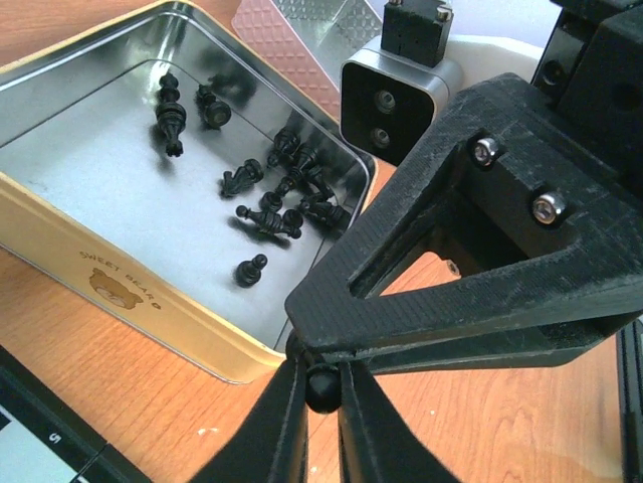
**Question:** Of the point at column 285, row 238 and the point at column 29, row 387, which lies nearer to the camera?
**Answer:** point at column 29, row 387

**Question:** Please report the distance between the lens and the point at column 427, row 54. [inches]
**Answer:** 5.5

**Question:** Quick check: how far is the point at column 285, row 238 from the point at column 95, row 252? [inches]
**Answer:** 5.5

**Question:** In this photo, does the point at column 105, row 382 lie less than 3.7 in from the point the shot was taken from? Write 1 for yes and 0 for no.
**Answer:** 0

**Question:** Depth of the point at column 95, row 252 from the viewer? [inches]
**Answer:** 6.4

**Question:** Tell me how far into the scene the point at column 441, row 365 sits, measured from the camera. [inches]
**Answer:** 3.9

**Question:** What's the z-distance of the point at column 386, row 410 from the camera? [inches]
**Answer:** 2.7

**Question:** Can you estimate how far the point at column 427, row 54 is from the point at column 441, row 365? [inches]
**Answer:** 4.2

